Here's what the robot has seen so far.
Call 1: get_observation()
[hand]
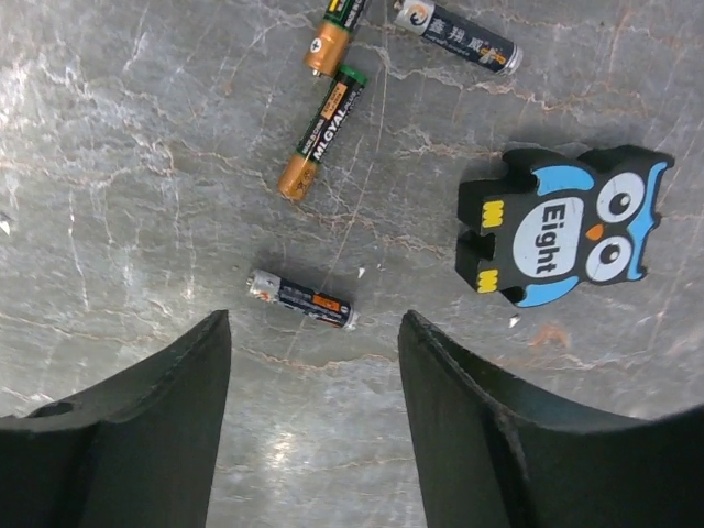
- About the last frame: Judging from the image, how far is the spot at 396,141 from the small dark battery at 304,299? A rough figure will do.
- About 62 mm.
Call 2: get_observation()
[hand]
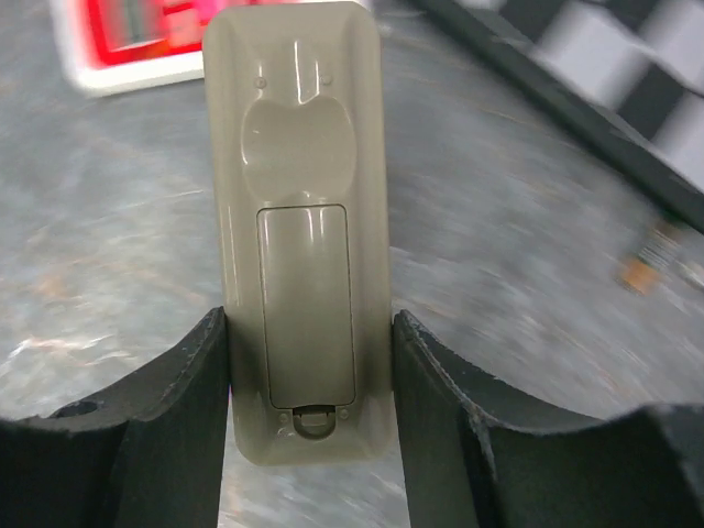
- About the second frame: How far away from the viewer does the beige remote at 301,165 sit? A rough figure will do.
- About 125 mm.
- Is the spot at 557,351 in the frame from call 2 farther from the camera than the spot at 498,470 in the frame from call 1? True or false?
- True.
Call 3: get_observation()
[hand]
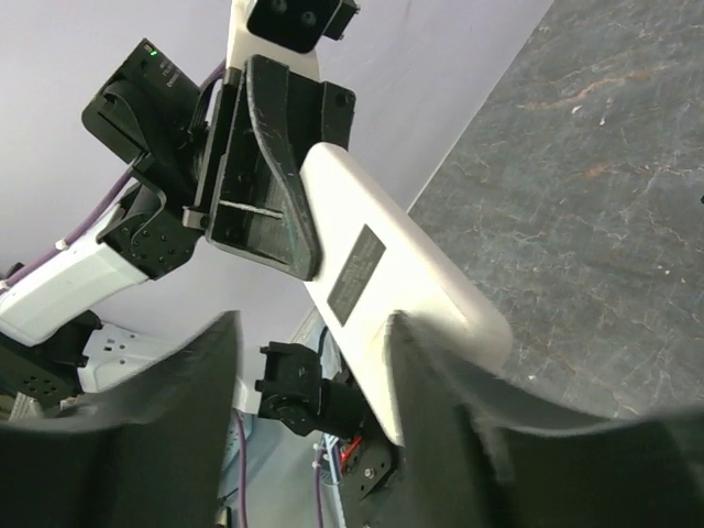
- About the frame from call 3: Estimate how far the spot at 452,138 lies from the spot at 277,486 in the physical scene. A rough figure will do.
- About 589 mm.
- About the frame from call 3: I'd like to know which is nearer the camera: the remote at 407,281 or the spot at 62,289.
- The remote at 407,281.
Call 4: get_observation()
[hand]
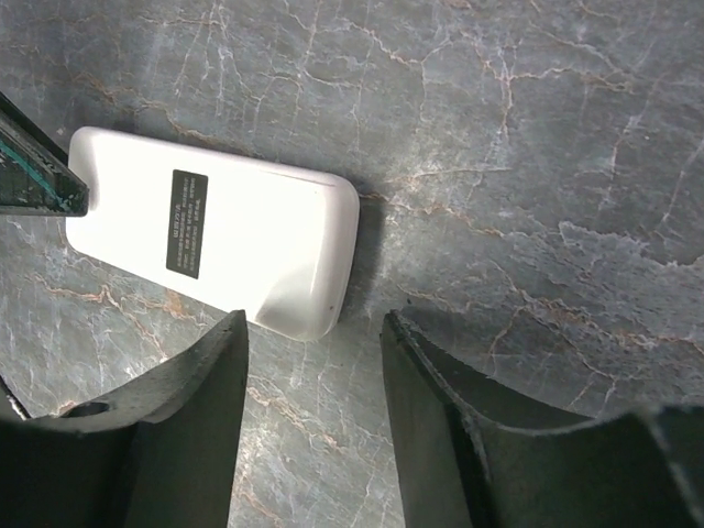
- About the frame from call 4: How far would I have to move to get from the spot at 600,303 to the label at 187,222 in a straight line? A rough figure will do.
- About 130 mm.
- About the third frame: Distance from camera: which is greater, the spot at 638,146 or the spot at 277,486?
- The spot at 277,486.
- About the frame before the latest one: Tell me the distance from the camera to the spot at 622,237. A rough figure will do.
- About 403 mm.
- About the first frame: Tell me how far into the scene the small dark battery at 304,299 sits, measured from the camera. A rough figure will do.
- About 167 mm.
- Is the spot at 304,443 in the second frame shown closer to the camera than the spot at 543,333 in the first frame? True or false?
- True.
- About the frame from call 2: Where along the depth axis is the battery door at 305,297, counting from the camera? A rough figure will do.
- About 128 mm.
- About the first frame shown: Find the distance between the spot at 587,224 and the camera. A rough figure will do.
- About 168 mm.
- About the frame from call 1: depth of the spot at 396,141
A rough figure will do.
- About 159 mm.
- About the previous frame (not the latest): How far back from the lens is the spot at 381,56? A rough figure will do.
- About 705 mm.
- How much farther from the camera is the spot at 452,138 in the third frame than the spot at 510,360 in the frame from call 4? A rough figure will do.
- 580 mm.
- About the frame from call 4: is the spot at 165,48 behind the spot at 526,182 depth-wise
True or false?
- True.
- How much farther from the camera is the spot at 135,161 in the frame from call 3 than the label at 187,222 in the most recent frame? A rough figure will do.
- 149 mm.
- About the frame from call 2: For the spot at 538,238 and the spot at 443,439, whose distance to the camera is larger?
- The spot at 538,238.
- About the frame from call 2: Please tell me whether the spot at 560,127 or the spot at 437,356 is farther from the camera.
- The spot at 560,127.
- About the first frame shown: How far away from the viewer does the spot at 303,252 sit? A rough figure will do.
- About 168 mm.
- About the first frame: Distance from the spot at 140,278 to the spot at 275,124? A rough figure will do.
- About 69 mm.
